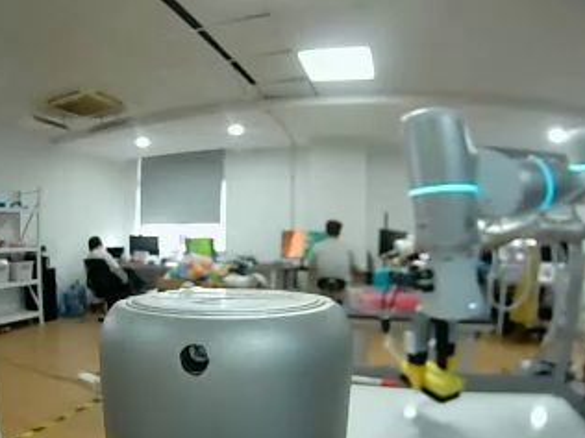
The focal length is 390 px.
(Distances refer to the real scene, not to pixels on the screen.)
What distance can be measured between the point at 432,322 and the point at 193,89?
12.556 feet

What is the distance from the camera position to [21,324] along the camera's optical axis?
150.63 inches

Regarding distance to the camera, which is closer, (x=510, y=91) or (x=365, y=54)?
(x=365, y=54)

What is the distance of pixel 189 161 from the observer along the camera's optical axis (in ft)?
17.677

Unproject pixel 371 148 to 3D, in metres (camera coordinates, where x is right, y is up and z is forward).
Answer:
(1.010, 0.908, 4.904)

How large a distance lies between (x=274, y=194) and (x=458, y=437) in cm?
465.2

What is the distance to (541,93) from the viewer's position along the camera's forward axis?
3.339 meters

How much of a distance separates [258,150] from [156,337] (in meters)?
5.229

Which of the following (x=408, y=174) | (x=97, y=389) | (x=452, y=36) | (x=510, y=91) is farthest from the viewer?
(x=510, y=91)

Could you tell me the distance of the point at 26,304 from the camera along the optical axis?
13.287 feet

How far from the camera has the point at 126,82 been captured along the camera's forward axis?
344.2 cm

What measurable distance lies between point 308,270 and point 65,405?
2942 mm

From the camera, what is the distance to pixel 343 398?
0.239 feet

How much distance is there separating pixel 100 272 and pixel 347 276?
3.163 meters

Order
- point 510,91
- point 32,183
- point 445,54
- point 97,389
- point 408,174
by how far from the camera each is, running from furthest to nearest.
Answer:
point 32,183 → point 510,91 → point 445,54 → point 97,389 → point 408,174

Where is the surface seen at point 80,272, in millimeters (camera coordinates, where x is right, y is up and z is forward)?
(-2961, -694, 4899)

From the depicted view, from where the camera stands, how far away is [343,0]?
235.9cm

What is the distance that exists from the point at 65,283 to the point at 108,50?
3391 mm

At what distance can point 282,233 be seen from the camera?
493.2 cm

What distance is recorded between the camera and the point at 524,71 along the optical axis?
297.0cm

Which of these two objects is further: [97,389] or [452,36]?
[452,36]

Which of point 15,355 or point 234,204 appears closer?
point 15,355

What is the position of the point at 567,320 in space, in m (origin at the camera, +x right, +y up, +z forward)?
(1.669, -0.514, 1.868)
